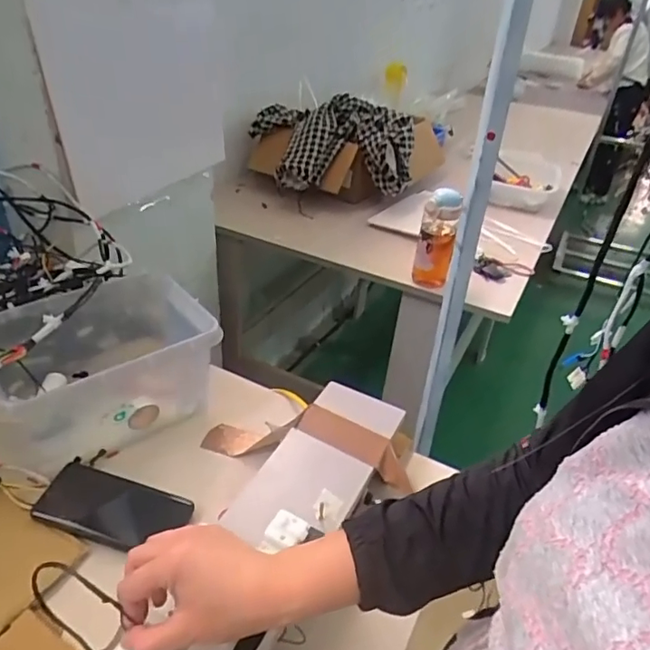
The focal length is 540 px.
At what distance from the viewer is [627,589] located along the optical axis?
0.732 ft

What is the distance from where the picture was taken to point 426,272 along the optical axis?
45.60 inches

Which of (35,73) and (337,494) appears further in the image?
(35,73)

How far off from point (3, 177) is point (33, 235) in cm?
11.2

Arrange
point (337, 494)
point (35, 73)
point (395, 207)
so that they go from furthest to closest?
point (395, 207) > point (35, 73) > point (337, 494)

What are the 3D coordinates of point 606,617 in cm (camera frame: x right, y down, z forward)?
(11.4, 11.8, 21.9)

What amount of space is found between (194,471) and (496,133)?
57.8 cm

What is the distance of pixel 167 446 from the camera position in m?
0.71

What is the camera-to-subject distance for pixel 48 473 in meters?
0.66

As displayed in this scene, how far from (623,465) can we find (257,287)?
1.51m

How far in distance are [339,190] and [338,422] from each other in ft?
3.14

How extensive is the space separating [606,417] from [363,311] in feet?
8.06

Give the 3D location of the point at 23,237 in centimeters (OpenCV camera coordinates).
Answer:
(-52.6, -15.2, 94.3)

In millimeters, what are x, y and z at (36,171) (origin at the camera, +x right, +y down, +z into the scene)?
(-475, -253, 891)

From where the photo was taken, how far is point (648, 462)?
0.812 feet

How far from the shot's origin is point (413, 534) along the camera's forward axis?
1.350ft

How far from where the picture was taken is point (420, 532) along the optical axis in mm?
412

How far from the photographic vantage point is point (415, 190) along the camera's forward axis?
1.60m

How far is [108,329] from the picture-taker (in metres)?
0.86

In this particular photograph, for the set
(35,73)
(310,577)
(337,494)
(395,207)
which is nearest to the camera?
(310,577)

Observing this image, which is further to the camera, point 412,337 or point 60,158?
point 412,337

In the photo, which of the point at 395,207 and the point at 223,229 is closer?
the point at 223,229

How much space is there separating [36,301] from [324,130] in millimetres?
971
